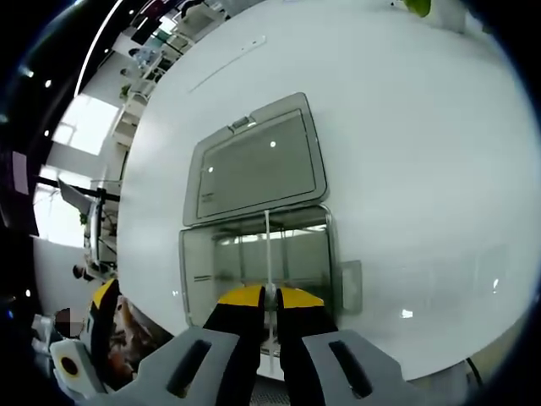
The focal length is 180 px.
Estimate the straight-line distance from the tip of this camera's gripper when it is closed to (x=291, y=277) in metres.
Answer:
0.036

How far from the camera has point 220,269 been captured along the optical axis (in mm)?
202

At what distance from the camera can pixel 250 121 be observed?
0.598 feet

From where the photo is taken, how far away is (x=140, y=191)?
0.403 metres

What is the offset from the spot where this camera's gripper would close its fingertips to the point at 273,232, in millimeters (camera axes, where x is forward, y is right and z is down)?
(50, -2, -37)

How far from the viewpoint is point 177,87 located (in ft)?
1.492

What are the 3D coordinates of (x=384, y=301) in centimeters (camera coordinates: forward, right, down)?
(11.2, 9.5, 7.9)

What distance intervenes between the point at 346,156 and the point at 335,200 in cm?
4.3

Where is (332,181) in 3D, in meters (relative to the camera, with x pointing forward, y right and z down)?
(0.155, 0.056, -0.024)

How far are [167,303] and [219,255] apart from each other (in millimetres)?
187

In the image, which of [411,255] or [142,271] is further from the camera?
[142,271]

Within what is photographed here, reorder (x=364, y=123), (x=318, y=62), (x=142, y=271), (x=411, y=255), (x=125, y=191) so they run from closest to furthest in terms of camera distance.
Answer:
(x=411, y=255)
(x=364, y=123)
(x=318, y=62)
(x=142, y=271)
(x=125, y=191)

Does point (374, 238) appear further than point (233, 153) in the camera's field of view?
No

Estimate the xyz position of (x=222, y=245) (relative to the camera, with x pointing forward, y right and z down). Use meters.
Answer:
(0.206, -0.058, 0.046)

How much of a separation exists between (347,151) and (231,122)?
0.582 feet

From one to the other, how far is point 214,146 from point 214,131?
2.90 inches

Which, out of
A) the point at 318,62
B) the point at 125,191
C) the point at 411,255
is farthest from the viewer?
the point at 125,191

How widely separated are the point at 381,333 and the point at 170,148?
46.7cm

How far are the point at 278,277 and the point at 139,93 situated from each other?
12.529ft

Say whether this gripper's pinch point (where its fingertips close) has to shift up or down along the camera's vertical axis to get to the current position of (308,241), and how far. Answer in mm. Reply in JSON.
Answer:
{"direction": "up", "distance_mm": 31}

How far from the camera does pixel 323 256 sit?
14.7 centimetres

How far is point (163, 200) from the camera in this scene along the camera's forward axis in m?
0.309

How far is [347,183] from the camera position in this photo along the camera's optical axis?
0.147 m

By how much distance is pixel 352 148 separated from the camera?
0.490ft

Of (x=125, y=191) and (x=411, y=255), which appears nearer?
(x=411, y=255)

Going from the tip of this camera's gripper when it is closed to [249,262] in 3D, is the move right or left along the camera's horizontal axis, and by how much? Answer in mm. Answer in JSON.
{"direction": "left", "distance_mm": 27}

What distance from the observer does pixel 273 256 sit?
171 mm
